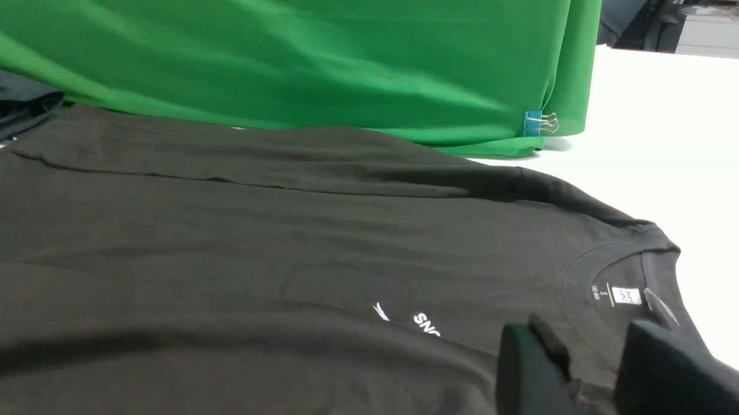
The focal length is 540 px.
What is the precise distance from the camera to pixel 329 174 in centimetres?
60.3

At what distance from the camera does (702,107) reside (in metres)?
0.886

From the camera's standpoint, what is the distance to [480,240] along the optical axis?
1.611 feet

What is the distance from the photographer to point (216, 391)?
32.6cm

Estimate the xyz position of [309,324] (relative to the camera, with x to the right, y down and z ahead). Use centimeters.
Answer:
(-4.1, 8.1, 37.8)

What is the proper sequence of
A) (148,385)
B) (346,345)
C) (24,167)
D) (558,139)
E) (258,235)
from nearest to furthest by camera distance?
(148,385) → (346,345) → (258,235) → (24,167) → (558,139)

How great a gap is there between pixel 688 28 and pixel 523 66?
8.304ft

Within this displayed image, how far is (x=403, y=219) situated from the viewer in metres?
0.519

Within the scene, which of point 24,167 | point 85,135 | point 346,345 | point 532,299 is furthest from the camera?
point 85,135

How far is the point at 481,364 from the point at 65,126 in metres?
0.574

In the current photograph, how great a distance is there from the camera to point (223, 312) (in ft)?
1.281

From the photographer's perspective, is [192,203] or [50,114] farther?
[50,114]

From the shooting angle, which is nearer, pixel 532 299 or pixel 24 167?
pixel 532 299

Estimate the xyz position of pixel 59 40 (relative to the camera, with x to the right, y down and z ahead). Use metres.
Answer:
(-0.396, -0.214, 0.714)

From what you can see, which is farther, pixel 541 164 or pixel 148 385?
pixel 541 164

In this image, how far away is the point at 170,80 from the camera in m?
0.715

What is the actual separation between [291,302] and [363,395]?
0.336ft

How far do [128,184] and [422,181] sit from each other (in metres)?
0.302

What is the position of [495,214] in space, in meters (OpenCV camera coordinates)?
(0.124, 0.007, 0.534)

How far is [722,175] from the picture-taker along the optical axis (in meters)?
0.644

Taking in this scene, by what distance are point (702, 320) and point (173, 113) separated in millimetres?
636

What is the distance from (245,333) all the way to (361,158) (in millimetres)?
309

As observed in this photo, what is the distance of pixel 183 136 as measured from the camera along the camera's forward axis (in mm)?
671
